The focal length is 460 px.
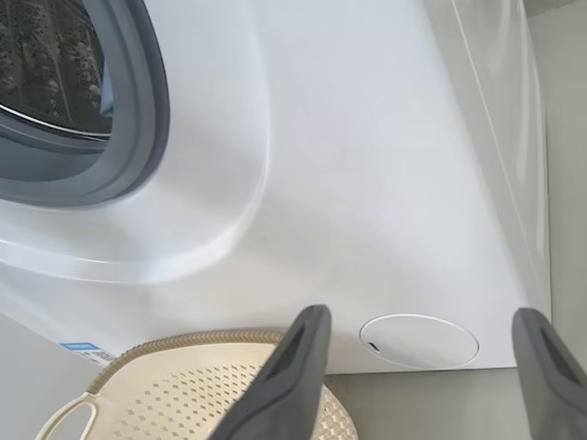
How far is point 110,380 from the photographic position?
0.52m

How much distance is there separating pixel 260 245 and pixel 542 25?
2.268 ft

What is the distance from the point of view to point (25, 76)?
543mm

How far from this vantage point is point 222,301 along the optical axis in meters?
0.42

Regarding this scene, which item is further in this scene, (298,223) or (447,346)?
(447,346)

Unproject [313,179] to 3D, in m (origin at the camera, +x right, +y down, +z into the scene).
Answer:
(0.012, -0.023, 0.267)

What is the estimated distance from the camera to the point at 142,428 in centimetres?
54.0

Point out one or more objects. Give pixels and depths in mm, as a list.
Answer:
- small blue label (80, 346): 607 mm

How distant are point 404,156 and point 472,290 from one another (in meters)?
0.13

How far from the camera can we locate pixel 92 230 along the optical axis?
16.69 inches

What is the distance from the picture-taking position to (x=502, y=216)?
250 millimetres

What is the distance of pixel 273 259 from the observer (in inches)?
13.46

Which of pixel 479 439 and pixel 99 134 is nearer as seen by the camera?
pixel 479 439

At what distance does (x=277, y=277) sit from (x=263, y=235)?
0.170 ft

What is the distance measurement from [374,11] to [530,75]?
0.35 metres

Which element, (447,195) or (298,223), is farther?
(298,223)

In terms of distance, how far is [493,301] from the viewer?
30.5 cm

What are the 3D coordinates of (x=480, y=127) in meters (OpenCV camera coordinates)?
(0.097, -0.049, 0.229)
